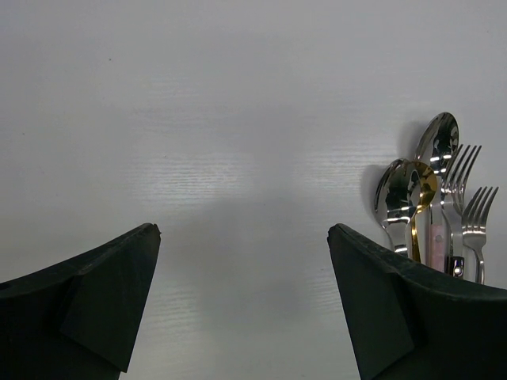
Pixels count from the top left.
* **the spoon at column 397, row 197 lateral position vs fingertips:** Right: 4.8 in.
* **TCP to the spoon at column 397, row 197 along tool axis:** 3.0 in.
